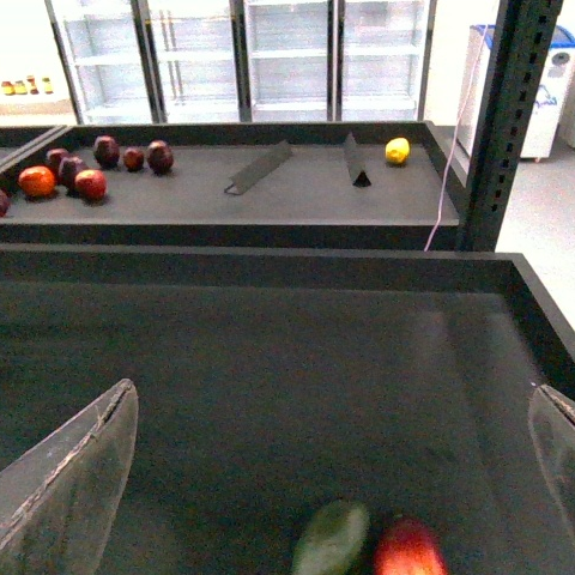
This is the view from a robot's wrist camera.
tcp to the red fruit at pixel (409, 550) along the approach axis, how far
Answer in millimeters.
Approximately 172 millimeters.
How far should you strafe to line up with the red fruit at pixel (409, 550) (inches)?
4 inches right.
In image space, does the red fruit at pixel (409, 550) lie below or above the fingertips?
Below.
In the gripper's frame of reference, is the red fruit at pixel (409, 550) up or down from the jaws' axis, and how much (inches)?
13 inches down.
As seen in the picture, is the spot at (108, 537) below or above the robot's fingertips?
Below.
